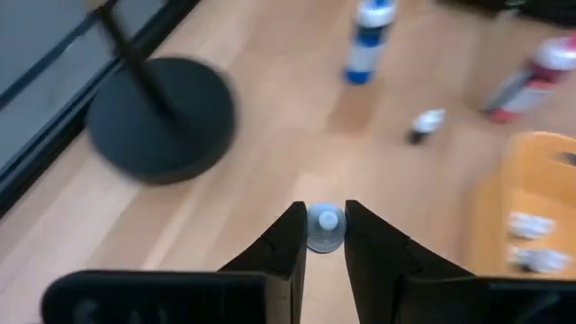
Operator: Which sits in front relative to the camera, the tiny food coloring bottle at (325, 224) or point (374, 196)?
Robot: the tiny food coloring bottle at (325, 224)
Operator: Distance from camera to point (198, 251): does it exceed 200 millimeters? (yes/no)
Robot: yes
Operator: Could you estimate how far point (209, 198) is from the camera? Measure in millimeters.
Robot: 287 millimeters
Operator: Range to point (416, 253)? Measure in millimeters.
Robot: 67 millimeters
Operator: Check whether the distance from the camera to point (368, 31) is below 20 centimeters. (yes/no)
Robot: no
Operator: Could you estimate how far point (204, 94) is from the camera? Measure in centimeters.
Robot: 31.1 centimeters
